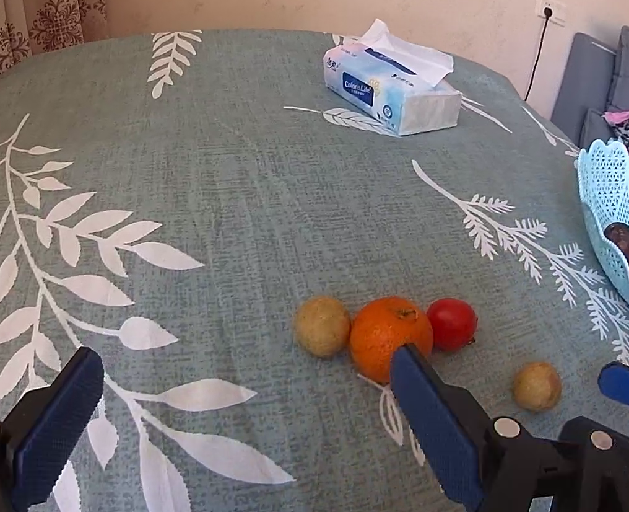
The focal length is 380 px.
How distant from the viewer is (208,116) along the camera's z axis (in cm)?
31.1

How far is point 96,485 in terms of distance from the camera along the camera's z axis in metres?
0.112

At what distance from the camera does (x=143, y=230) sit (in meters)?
0.209

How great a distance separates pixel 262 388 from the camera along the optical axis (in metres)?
0.160

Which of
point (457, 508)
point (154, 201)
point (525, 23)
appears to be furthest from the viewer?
point (525, 23)

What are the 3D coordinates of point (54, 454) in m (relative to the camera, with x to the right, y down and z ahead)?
(-0.058, 0.048, 0.065)

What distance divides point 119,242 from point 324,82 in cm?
30.5

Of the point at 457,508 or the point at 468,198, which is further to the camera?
the point at 468,198

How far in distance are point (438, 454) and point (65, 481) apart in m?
0.137

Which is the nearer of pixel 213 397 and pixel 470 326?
pixel 213 397

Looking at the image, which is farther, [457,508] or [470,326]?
[470,326]

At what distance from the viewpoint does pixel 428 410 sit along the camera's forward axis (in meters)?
0.093

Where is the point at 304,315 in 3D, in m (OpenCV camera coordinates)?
(-0.004, 0.026, 0.170)

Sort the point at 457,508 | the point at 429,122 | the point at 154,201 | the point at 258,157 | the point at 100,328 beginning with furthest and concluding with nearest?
1. the point at 429,122
2. the point at 258,157
3. the point at 154,201
4. the point at 100,328
5. the point at 457,508

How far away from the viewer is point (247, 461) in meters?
0.135

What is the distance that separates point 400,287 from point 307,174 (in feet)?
0.355

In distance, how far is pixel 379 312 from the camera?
0.162 meters

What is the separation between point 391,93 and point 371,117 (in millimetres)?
43

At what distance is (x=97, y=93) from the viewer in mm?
326

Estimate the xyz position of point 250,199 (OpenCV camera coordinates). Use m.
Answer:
(-0.041, -0.037, 0.244)

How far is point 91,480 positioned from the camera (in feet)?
0.370

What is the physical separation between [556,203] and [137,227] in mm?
358

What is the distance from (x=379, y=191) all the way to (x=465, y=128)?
18.0 cm
